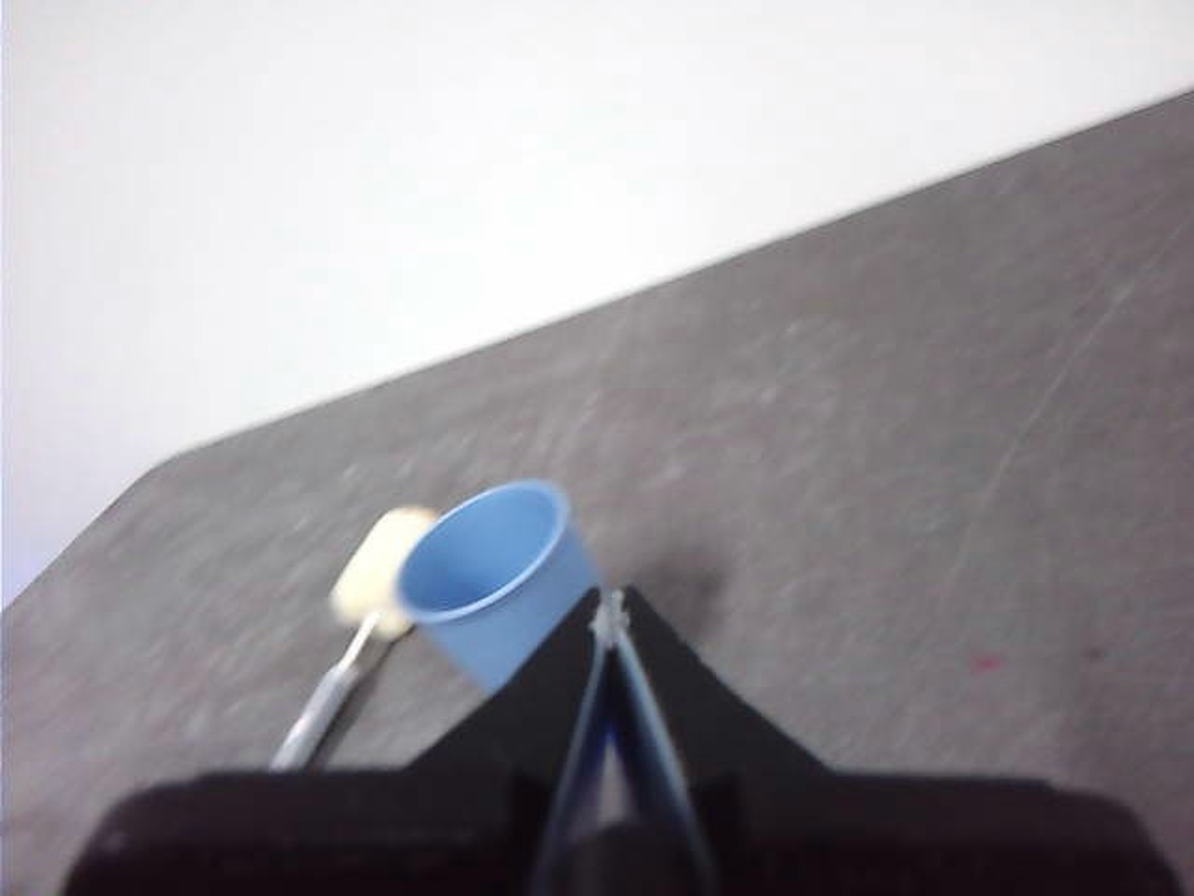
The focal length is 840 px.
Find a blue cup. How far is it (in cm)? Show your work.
Pixel: (525, 583)
Edges: (433, 641), (566, 502)
Size in the image = sqrt((566 - 433)^2 + (641 - 502)^2) = 192 px
Actual size ≈ 7.6 cm
Depth = focal length * actual size / size in the image = 840 * 7.6 / 192 = 33.2 cm
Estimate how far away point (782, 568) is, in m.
0.418
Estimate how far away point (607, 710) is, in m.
0.117
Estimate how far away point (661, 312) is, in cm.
74.9
